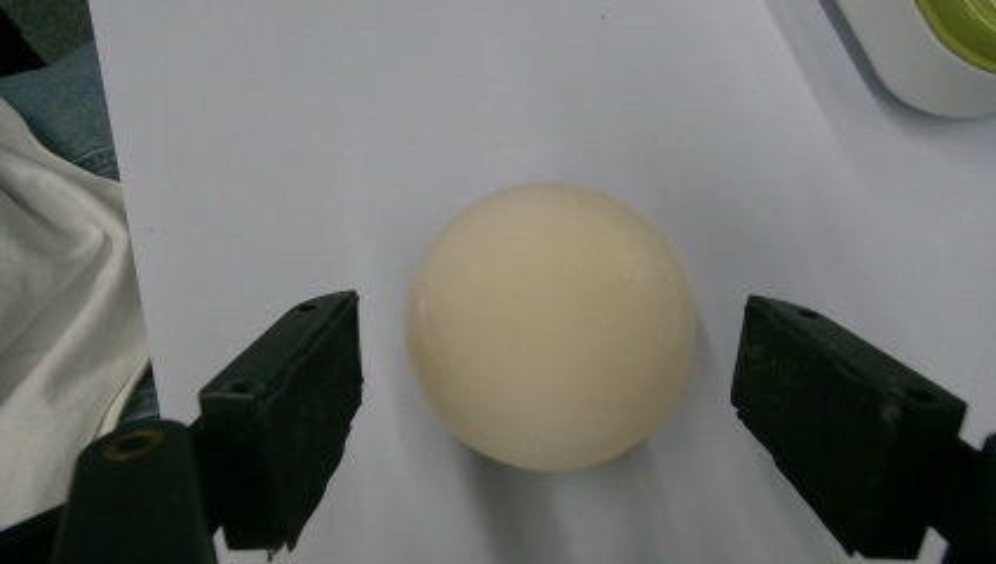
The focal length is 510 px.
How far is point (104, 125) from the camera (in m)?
0.268
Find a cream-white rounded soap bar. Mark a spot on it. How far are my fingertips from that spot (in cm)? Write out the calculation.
Where the fingertips would meet: at (537, 321), depth ~ 11.2 cm
Cream-white rounded soap bar: at (550, 309), depth ~ 11.2 cm
Forward = object depth - fingertip depth = 11.2 - 11.2 = 0.0 cm
Right of the fingertips ~ 0.3 cm
Down from the fingertips ~ -0.3 cm
Straight-line distance = sqrt(forward**2 + right**2 + down**2) = sqrt(0.0**2 + 0.3**2 + (-0.3)**2) = 0.4 cm
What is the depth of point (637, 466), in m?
0.136
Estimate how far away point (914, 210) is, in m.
0.147
